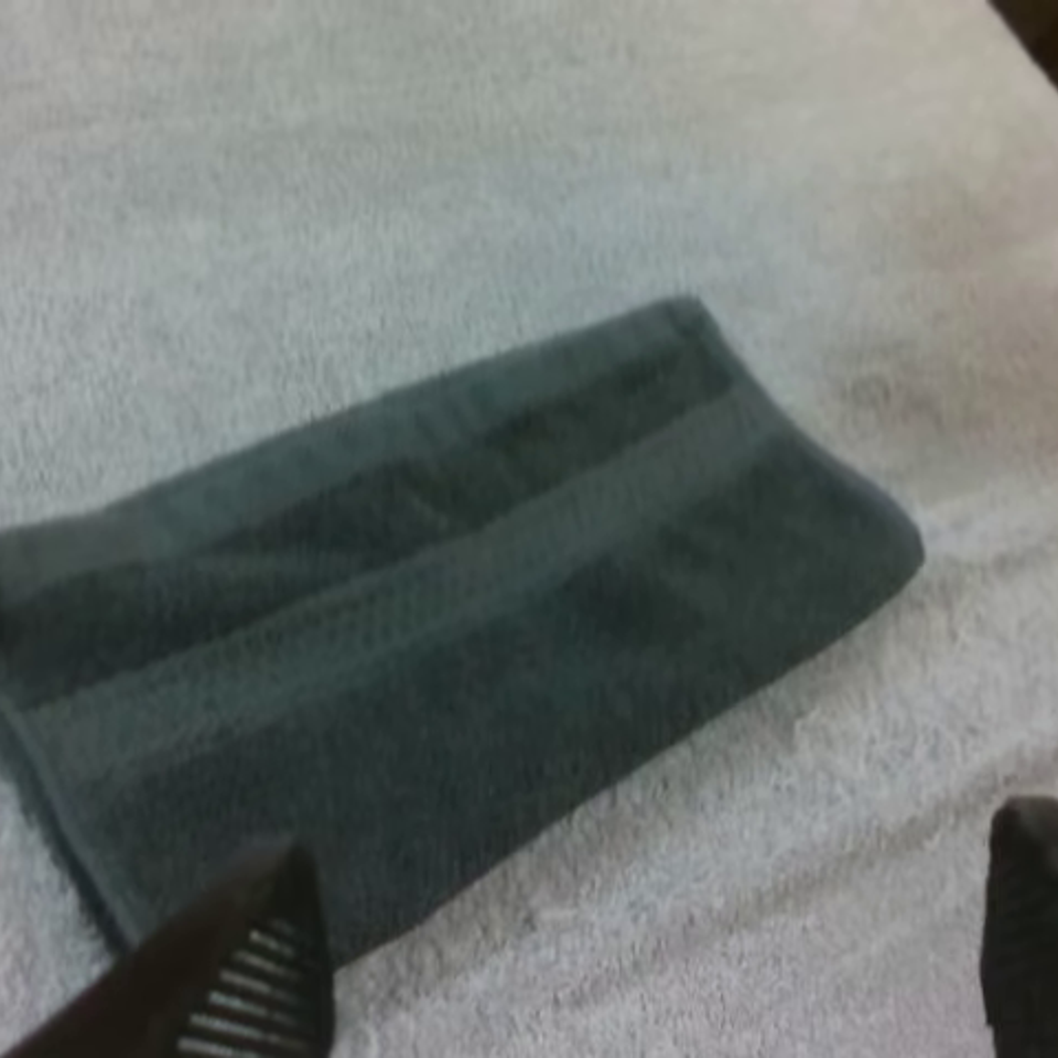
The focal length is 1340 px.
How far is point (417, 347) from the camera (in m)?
0.429
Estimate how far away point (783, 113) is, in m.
0.569
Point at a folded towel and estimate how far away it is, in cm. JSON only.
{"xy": [430, 618], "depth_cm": 38.0}
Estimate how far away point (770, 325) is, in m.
0.501
